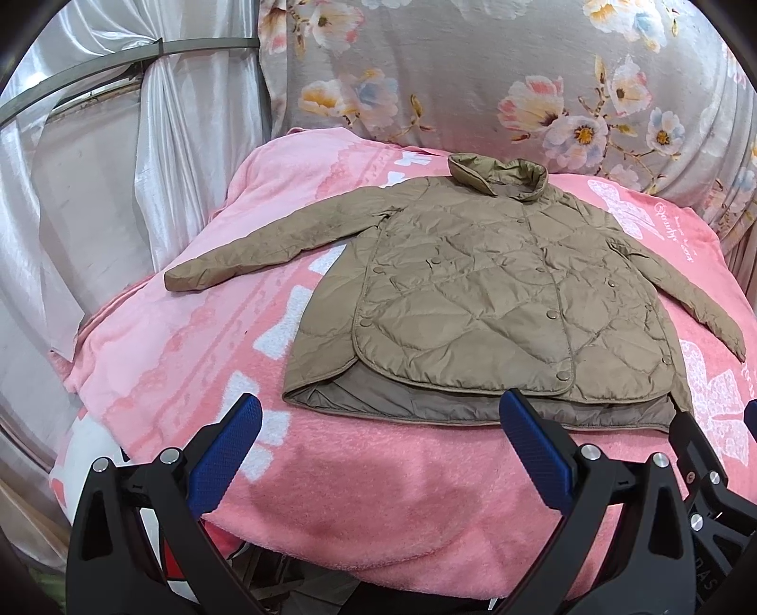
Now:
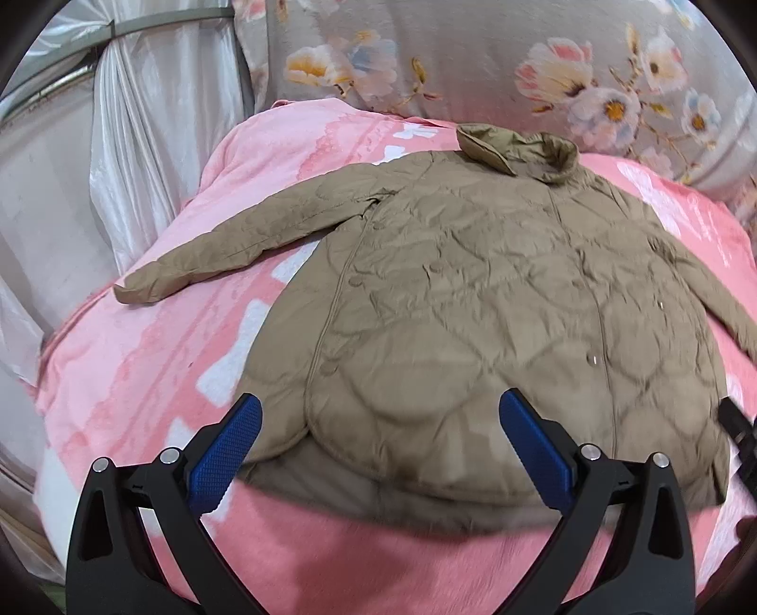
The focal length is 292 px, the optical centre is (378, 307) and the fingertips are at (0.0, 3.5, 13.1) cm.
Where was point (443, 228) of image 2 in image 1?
[439, 235]
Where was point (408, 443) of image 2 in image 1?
[427, 359]
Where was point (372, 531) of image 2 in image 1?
[405, 430]
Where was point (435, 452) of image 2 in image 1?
[446, 363]
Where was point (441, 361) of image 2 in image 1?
[443, 313]
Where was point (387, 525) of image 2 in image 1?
[417, 421]
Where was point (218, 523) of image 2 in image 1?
[276, 447]
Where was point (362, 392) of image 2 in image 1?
[392, 333]
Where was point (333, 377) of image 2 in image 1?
[370, 327]
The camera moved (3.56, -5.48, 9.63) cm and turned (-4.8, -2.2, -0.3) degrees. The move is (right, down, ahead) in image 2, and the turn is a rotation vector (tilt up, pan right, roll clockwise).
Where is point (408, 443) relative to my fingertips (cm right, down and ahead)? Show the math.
Same point in image 1: (427, 359)
Lens distortion: too large to triangulate
Depth ≈ 15.8 cm
Right of the camera ≈ 1.8 cm
Down from the camera ≈ 8.0 cm
From the fingertips = (right, down, depth) - fingertips = (1.8, 8.0, 15.8) - (0.0, 3.5, 13.1) = (1.8, 4.5, 2.7) cm
Is that point where the fingertips would close? no
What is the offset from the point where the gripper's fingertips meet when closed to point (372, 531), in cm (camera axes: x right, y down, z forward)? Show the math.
Same point in image 1: (405, 430)
Lens distortion: too large to triangulate
Depth ≈ 14.3 cm
Right of the camera ≈ -0.4 cm
Down from the camera ≈ 14.1 cm
From the fingertips = (right, down, depth) - fingertips = (-0.4, 14.1, 14.3) - (0.0, 3.5, 13.1) = (-0.4, 10.6, 1.2) cm
Is that point where the fingertips would close? no
